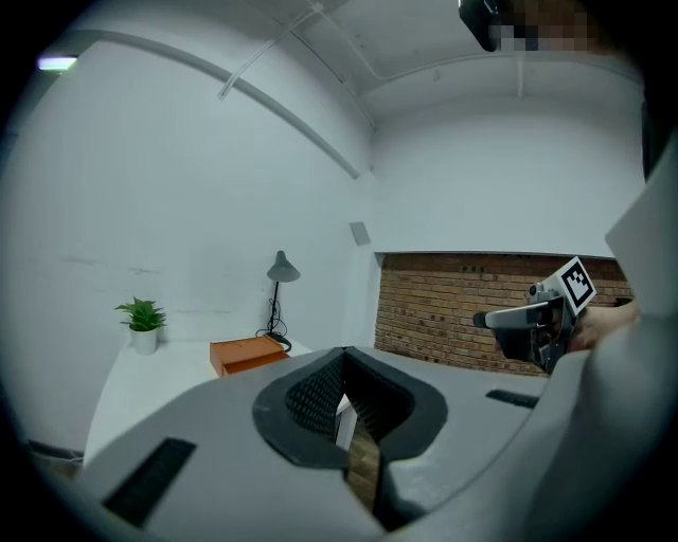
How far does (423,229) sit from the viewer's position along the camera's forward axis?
118.9 cm

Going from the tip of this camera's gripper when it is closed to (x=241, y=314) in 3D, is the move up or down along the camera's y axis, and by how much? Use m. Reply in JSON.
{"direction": "down", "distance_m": 0.180}

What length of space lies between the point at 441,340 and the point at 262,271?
139.3 cm

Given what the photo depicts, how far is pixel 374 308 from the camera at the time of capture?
147.8 cm

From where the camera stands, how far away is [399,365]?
0.240 ft

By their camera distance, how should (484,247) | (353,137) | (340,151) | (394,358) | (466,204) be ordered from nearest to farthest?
1. (394,358)
2. (484,247)
3. (466,204)
4. (340,151)
5. (353,137)

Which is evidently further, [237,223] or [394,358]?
[237,223]

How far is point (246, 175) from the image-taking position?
0.702m

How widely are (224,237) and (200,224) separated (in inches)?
4.81

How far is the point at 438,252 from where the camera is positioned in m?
1.134

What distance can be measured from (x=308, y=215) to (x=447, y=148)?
140.3 cm

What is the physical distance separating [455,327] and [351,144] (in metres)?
1.835

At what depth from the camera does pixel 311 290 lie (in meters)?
1.101

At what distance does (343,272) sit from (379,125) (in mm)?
1917

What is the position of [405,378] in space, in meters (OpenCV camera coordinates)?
(0.029, 0.049, 0.061)

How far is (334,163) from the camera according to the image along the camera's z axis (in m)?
1.217

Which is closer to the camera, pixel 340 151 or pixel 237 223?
pixel 237 223

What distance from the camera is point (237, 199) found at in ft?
2.256

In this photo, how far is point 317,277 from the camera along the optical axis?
1135mm

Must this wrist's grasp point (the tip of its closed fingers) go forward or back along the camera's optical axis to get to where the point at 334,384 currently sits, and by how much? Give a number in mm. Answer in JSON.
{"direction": "back", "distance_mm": 24}

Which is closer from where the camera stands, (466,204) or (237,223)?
(237,223)

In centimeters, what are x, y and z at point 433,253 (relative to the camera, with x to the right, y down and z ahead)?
(80.3, -13.5, 124.8)

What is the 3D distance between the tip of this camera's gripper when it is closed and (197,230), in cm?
80.8

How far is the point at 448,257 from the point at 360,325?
942 mm

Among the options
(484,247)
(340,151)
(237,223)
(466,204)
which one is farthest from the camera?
(340,151)

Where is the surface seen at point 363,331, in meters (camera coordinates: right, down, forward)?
(0.219, 0.564, 1.377)

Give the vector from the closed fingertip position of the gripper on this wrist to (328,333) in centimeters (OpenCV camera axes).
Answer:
(-9.3, 47.2, 113.4)
